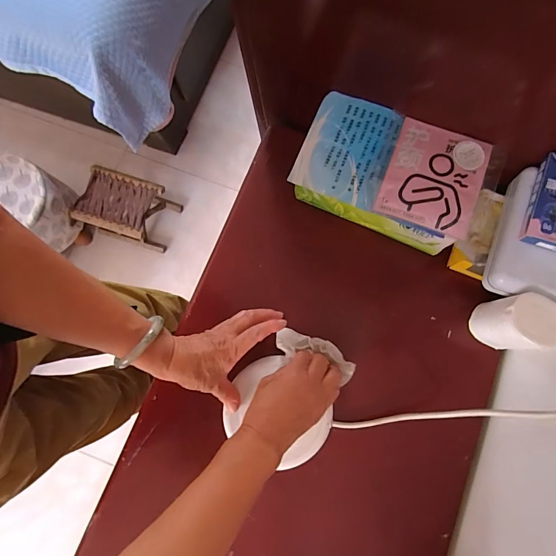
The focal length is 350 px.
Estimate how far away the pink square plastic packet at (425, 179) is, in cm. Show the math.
Opposite edges: (450, 131), (417, 226)
Actual size ≈ 12.6 cm
Size in the image = √((450 - 417)² + (226 - 131)²) = 101 px
Depth = focal length × actual size / size in the image = 350 × 12.6 / 101 = 43.7 cm
